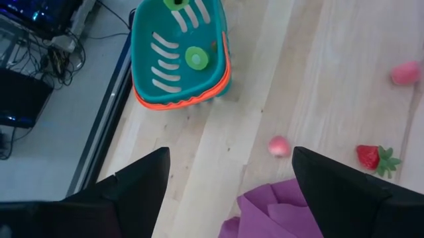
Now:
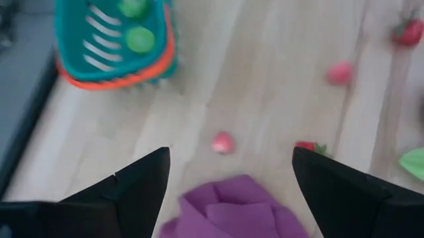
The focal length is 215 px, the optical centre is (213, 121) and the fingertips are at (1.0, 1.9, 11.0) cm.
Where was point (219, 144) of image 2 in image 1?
[276, 148]
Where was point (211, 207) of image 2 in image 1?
[272, 207]
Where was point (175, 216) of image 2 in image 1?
[236, 215]
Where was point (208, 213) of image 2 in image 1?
[270, 212]
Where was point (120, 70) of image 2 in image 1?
[183, 93]
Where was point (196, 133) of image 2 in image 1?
[252, 137]
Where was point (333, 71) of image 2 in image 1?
[397, 71]
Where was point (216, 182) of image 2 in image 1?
[274, 183]
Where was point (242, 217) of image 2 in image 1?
[302, 218]
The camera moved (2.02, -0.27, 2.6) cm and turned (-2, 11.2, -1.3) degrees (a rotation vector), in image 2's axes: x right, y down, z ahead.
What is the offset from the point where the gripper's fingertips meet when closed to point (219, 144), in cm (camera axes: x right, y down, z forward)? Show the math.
In image 1: (276, 148)
Lens distortion: small
Corrected for the turn = (276, 148) rotated by (2, -11.2, 1.3) degrees = (232, 140)
Disparity in x = 232 - 219 = 13 px
Pixels from centre = 232 - 213 = 19 px
Depth = (focal length × move right - pixels from centre × move ahead) / disparity = (215 × 2.02 - 19 × 2.6) / 13 = (434.3 - 49.4) / 13 = 384.9 / 13 = 29.6 cm
Right of the camera = (x - centre x) × depth / focal length = (219 - 213) × 29.6 / 215 = 0.8 cm
Down from the camera = (y - centre y) × depth / focal length = (144 - 121) × 29.6 / 215 = 3.2 cm
From the fingertips = (right, down, depth) - fingertips = (0.8, 3.2, 29.6) - (1.0, 1.9, 11.0) = (-0.2, 1.3, 18.6) cm
Between the fingers? no
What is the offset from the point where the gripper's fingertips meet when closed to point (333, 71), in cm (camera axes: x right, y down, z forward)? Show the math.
In image 1: (397, 71)
Lens distortion: small
Corrected for the turn = (397, 71) rotated by (2, -11.2, 1.3) degrees = (336, 73)
Disparity in x = 336 - 333 = 3 px, too small to triangulate
Estimated depth ≈ 29.6 cm
Right of the camera ≈ 16.7 cm
Down from the camera ≈ -6.9 cm
From the fingertips = (right, down, depth) - fingertips = (16.7, -6.9, 29.6) - (1.0, 1.9, 11.0) = (15.7, -8.8, 18.6) cm
Between the fingers? no
